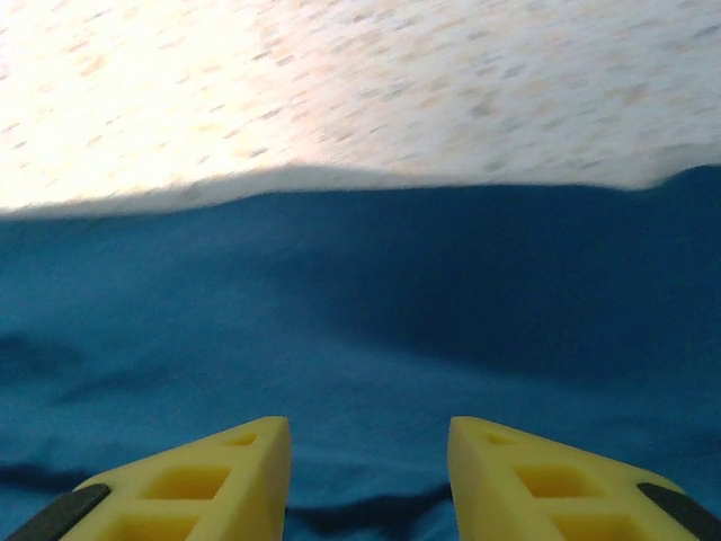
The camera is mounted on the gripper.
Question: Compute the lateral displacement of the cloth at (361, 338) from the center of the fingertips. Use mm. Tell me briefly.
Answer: 2 millimeters left or so.

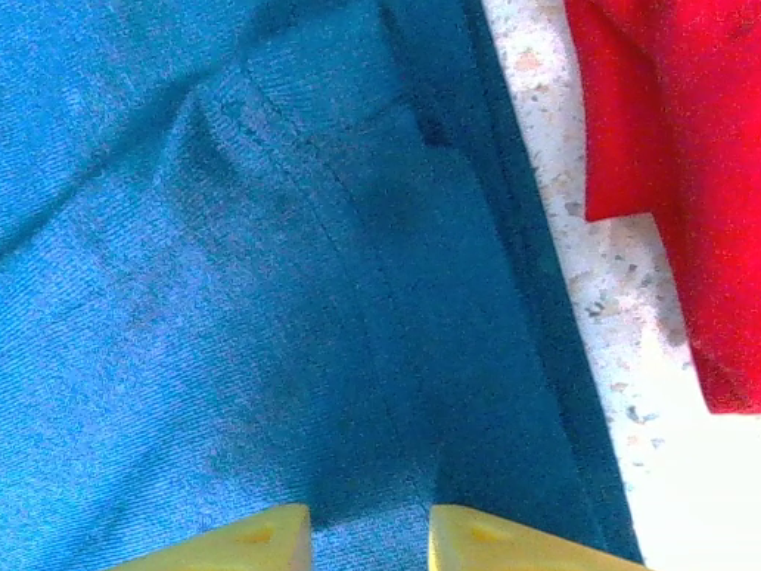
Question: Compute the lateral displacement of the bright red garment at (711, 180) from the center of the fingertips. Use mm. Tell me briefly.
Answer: 39 millimeters right or so.

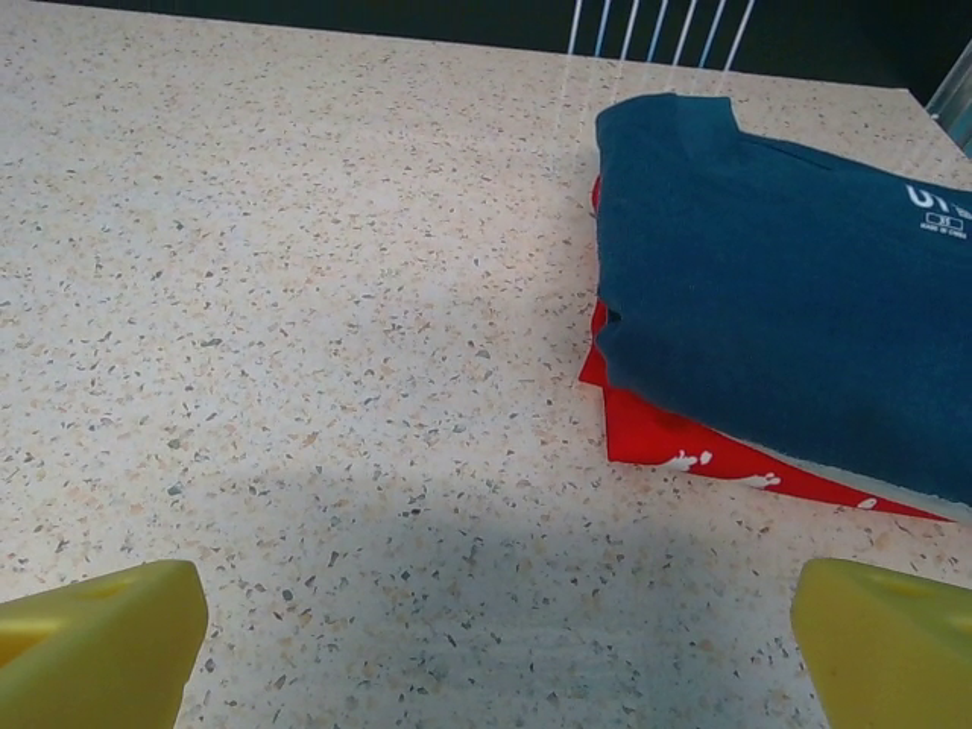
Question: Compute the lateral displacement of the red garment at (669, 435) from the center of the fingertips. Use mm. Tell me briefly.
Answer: 55 millimeters right or so.

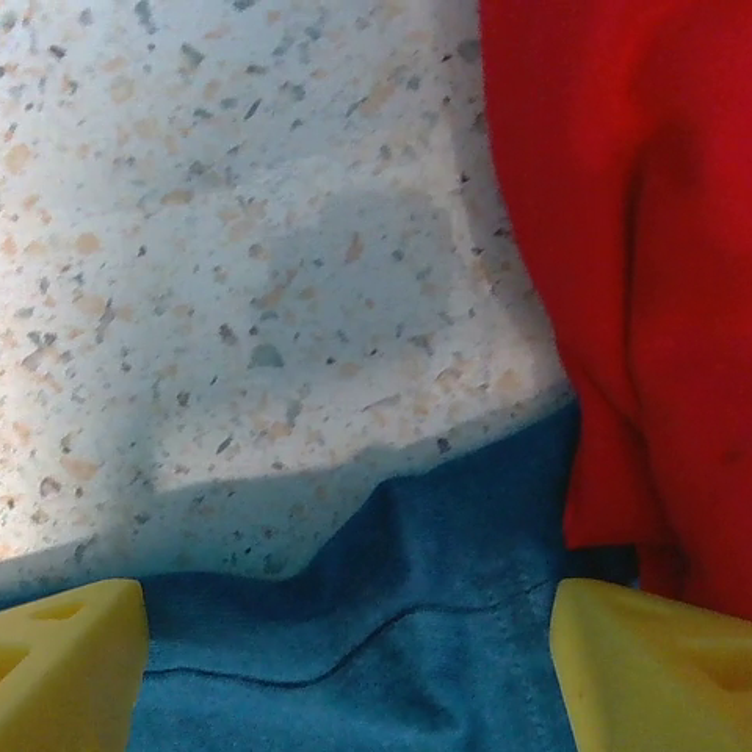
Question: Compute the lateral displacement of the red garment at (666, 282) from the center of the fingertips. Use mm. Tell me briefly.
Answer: 37 millimeters right or so.

